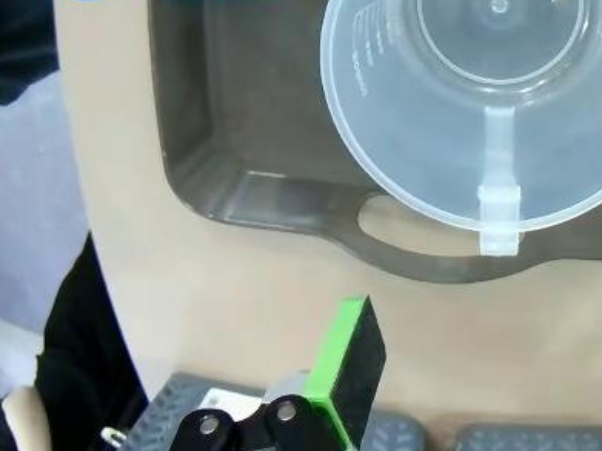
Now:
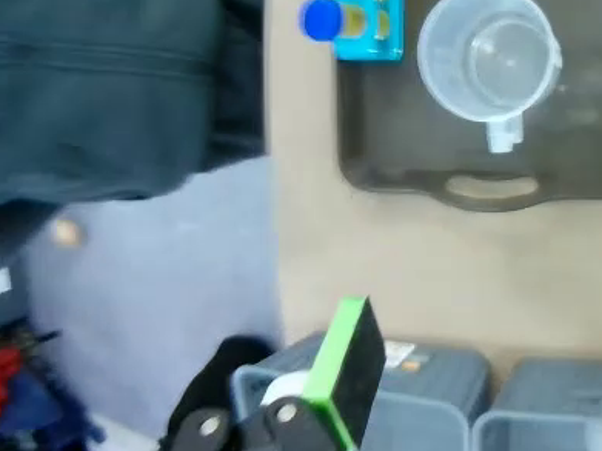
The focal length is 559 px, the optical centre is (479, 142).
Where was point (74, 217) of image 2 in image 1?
out of view
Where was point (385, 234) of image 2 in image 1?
[260, 266]
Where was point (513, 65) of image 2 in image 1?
[507, 10]
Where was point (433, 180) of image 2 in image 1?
[335, 207]
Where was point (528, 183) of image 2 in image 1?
hidden
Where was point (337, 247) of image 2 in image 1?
[188, 274]
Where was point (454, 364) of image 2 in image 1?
out of view
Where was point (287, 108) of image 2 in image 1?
[84, 55]
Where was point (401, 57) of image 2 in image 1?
out of view
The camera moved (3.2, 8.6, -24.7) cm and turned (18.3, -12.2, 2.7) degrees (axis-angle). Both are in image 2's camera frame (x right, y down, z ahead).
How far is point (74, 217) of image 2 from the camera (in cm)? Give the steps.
Same point in image 1: out of view, so can't triangulate
Depth ≈ 185.7 cm
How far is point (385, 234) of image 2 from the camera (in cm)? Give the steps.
Same point in image 1: (260, 266)
Lens distortion: too large to triangulate
Depth ≈ 53.9 cm
